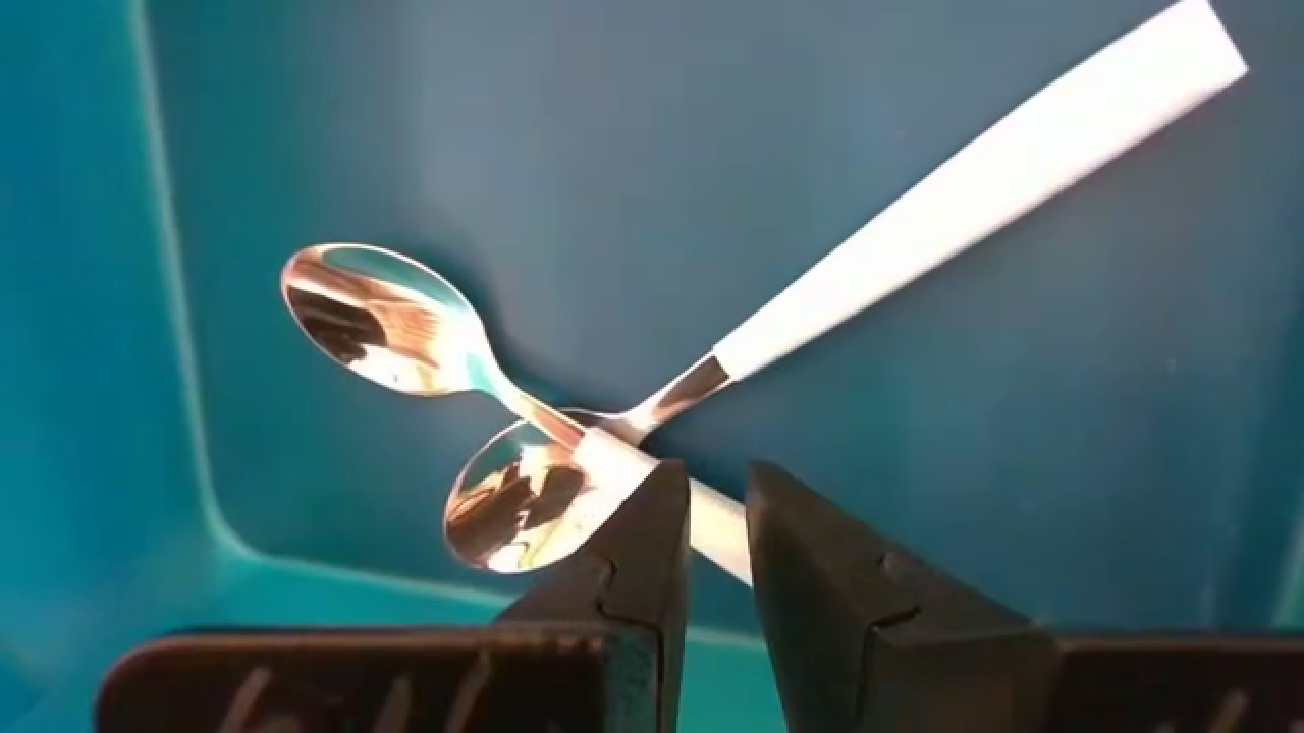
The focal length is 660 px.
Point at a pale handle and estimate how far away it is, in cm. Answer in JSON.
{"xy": [1170, 64], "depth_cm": 9.3}
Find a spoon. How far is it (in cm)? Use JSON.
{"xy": [382, 314], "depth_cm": 13.4}
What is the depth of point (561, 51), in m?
0.122
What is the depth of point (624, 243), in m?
0.128
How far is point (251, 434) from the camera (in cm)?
15.9
